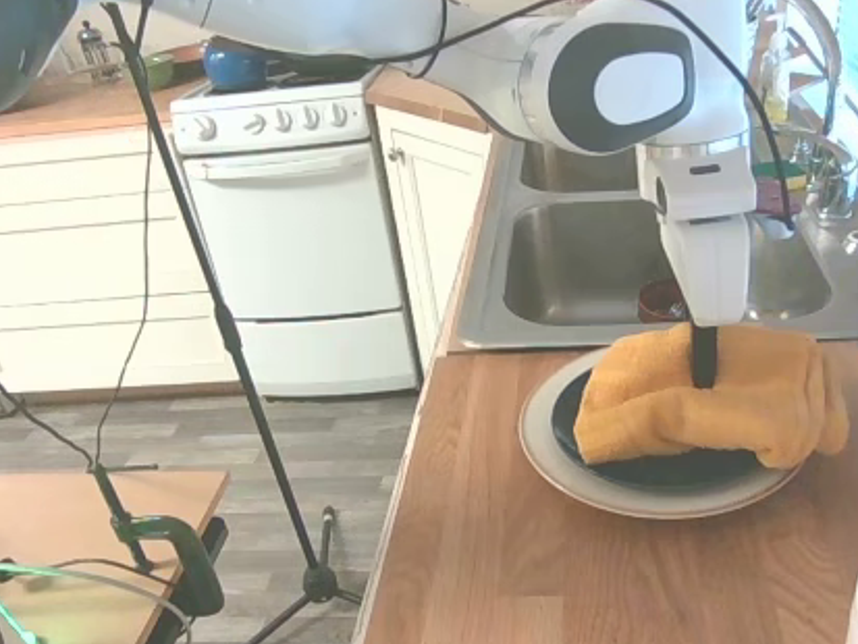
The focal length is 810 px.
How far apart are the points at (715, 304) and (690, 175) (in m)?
0.095
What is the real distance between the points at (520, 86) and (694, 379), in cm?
30.0
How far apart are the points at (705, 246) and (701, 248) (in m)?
0.003
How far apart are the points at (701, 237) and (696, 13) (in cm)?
15.3
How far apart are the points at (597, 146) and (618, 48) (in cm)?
6.5
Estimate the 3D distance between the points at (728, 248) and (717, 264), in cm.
1.4
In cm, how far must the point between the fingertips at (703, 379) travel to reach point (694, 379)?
1.3
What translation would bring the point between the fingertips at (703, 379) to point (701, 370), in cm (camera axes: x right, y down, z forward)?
-0.6, -0.8, -1.4
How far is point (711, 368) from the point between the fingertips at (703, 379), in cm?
1.9
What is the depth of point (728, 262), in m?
0.577
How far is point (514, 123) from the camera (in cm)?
61.9
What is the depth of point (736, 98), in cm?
59.6
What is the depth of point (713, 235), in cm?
57.6
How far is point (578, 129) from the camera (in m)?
0.549
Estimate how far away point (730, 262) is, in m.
0.577
